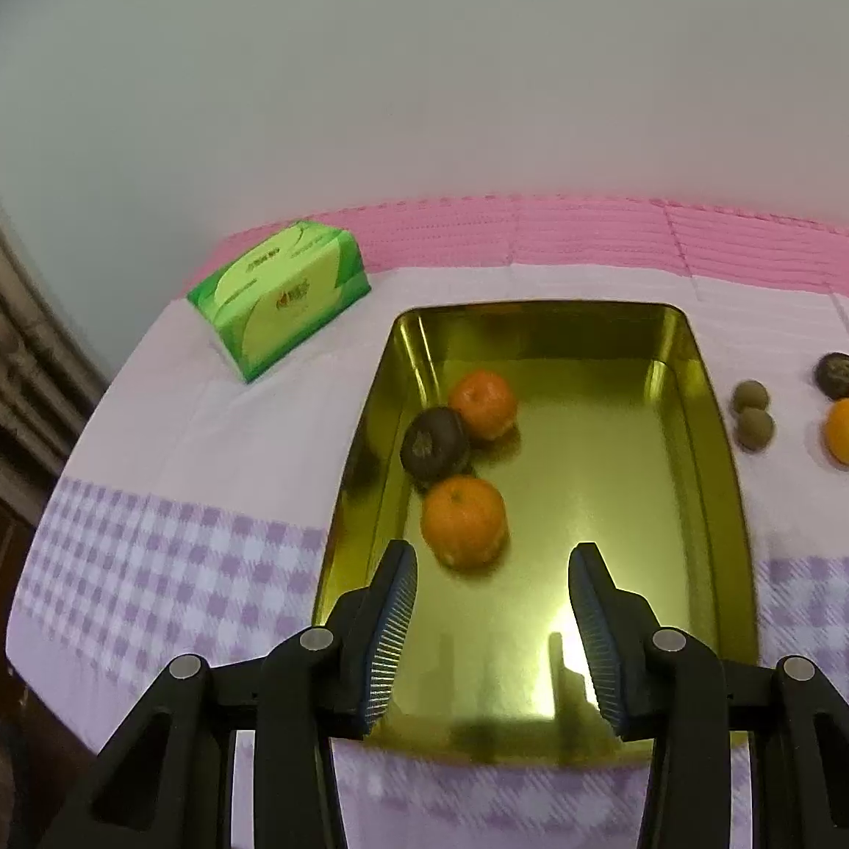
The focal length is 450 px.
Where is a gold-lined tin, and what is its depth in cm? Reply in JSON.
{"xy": [561, 320], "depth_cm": 26.3}
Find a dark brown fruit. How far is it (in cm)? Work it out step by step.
Pixel: (432, 442)
Endpoints: (401, 462), (469, 430)
Apparent size = sqrt((469 - 401)^2 + (462 - 430)^2) = 75 px
Physical size ≈ 3.9 cm
Distance from the camera = focal length * physical size / apparent size = 450 * 3.9 / 75 = 23.4 cm
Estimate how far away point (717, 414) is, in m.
0.196
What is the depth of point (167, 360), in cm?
35.6
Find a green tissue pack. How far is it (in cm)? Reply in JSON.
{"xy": [278, 298], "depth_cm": 29.8}
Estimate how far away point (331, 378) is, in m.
0.307
